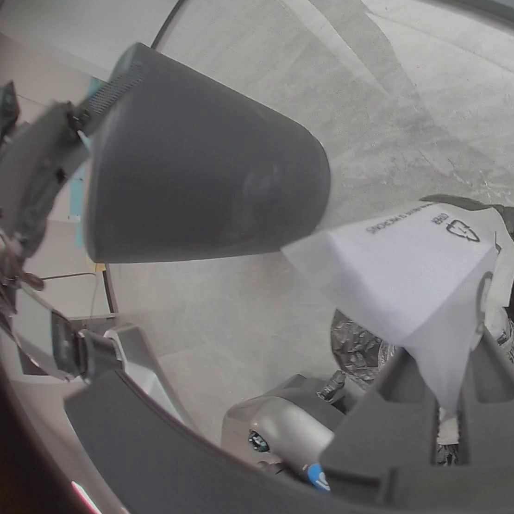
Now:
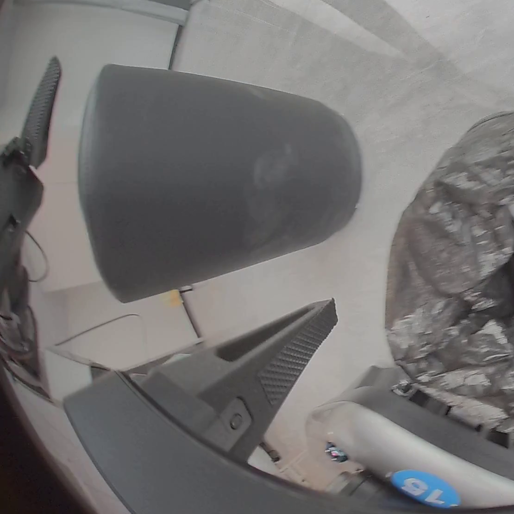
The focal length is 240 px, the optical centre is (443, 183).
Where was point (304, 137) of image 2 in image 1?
[289, 160]
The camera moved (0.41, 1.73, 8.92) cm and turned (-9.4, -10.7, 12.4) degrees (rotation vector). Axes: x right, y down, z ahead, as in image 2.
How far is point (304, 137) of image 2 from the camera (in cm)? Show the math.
Match in image 1: (289, 160)
Lens distortion: too large to triangulate
Estimated depth ~ 34.7 cm
